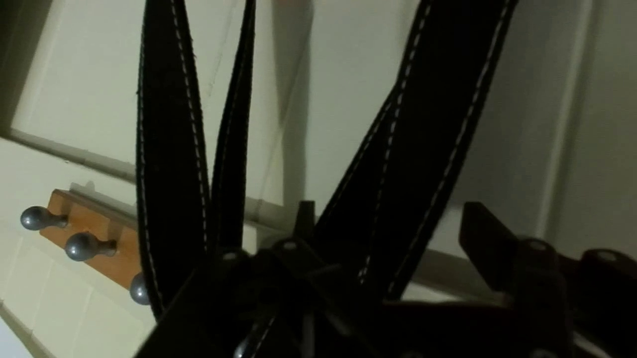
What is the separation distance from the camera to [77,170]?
1.143 ft

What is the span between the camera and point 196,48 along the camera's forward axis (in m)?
0.322

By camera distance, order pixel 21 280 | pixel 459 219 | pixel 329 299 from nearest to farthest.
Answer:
pixel 329 299 < pixel 459 219 < pixel 21 280

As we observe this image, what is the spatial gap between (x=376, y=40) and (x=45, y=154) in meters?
0.372

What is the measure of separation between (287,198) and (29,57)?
495 millimetres

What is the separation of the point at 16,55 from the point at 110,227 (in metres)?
0.442

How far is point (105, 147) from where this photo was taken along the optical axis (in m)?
0.368

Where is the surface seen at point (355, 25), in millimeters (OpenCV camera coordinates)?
(23, -103, 242)

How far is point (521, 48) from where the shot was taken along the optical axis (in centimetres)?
18.6

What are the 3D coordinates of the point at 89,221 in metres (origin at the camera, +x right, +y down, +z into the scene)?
(-0.184, 0.033, 0.289)

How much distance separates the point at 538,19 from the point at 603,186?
0.088 meters

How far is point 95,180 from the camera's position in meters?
0.328

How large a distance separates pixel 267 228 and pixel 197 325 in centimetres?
16.2

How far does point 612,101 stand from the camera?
163mm

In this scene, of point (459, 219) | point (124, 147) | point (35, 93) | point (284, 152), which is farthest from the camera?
point (35, 93)

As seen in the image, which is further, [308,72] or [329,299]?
[308,72]

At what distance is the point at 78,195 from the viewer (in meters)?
0.336

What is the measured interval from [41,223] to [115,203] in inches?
2.15

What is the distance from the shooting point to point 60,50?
1.502 ft

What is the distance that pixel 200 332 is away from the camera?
0.082 m

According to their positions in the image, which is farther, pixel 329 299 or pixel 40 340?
pixel 40 340

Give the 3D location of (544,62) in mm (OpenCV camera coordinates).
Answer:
(110, -58, 180)

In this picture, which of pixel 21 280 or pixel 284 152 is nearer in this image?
pixel 284 152
